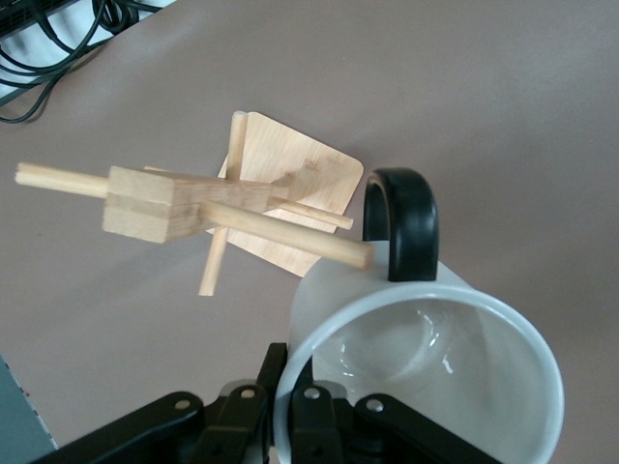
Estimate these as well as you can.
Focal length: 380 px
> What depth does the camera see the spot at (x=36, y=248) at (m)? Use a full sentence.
Along the camera's viewing axis, the spot at (x=36, y=248) is 0.505 m out.
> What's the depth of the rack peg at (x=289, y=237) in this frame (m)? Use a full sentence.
The rack peg at (x=289, y=237) sits 0.150 m from the camera.
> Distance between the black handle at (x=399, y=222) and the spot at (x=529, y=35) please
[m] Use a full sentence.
The black handle at (x=399, y=222) and the spot at (x=529, y=35) are 0.450 m apart.
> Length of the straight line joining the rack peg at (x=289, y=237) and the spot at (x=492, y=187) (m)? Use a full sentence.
The estimated distance from the spot at (x=492, y=187) to the rack peg at (x=289, y=237) is 0.388 m.
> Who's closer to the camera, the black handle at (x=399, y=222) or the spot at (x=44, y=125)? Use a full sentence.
Of the black handle at (x=399, y=222) and the spot at (x=44, y=125), the lower depth value goes to the black handle at (x=399, y=222).
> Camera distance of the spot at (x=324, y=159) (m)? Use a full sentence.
The estimated depth of the spot at (x=324, y=159) from the camera is 0.456 m.
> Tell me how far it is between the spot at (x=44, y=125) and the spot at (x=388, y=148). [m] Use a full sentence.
The estimated distance from the spot at (x=388, y=148) to the spot at (x=44, y=125) is 0.442 m.
